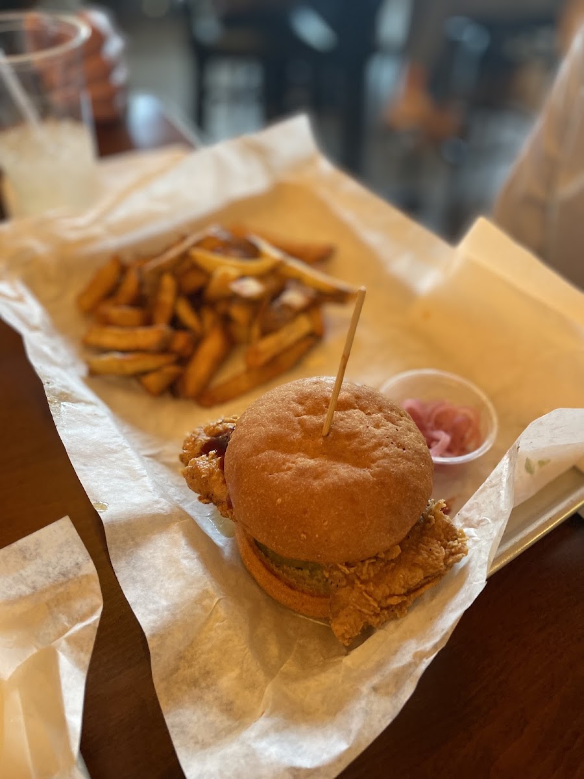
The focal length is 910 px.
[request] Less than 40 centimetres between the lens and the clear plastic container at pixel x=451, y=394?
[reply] No.
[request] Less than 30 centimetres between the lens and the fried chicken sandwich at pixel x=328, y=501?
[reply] No.
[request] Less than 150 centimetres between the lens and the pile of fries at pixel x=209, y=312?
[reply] Yes.
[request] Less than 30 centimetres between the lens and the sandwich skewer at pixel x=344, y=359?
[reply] No.
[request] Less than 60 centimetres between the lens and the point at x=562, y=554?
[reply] Yes.
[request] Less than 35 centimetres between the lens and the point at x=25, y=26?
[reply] No.
